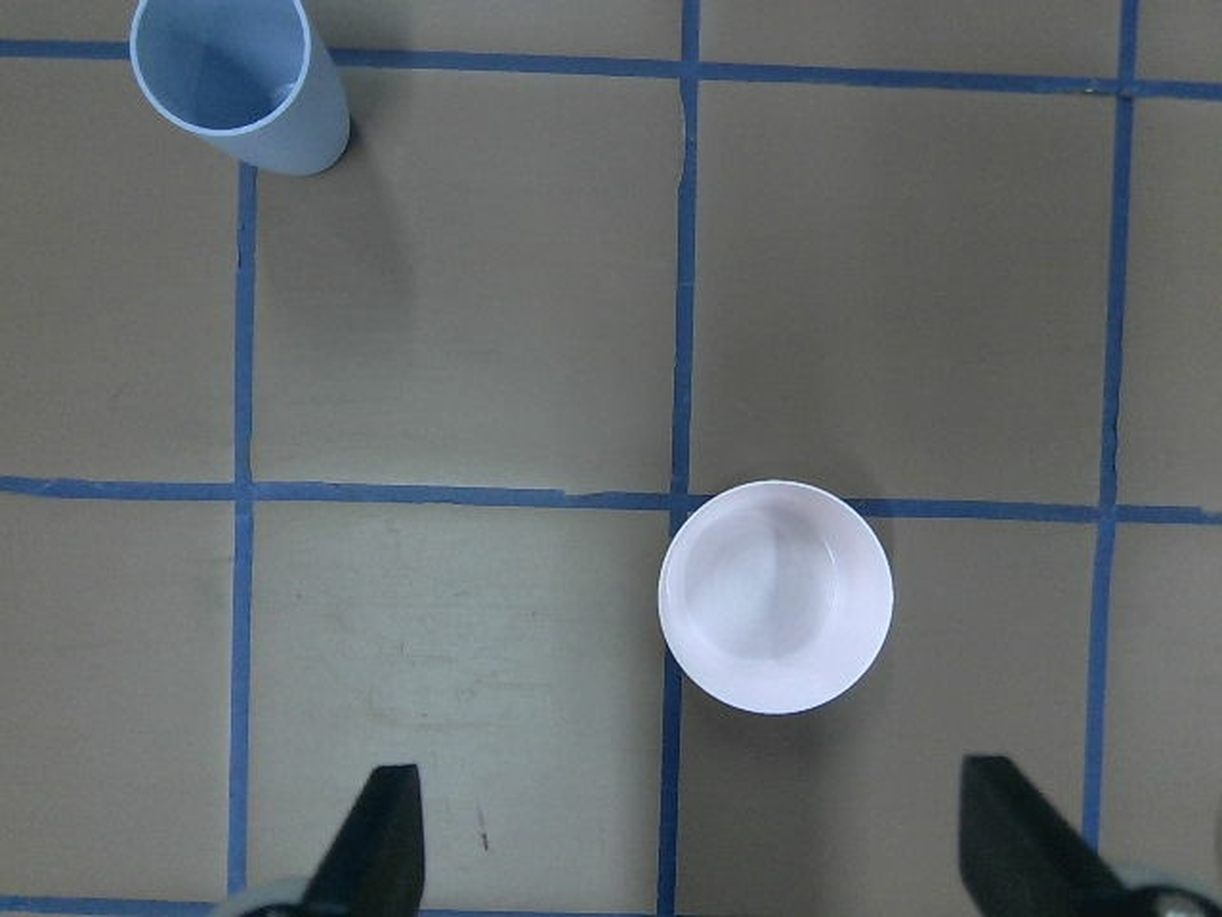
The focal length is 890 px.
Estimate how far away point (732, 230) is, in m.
0.49
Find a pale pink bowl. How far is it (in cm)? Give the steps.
Position in the image: (776, 598)
Endpoints: (692, 681), (858, 514)
Size in the image = √((858 - 692)² + (681 - 514)²) = 235 px
Physical size ≈ 12.2 cm
Distance from the camera = focal length × physical size / size in the image = 890 × 12.2 / 235 = 46.2 cm
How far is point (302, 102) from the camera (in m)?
0.41
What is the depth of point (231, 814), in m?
0.50
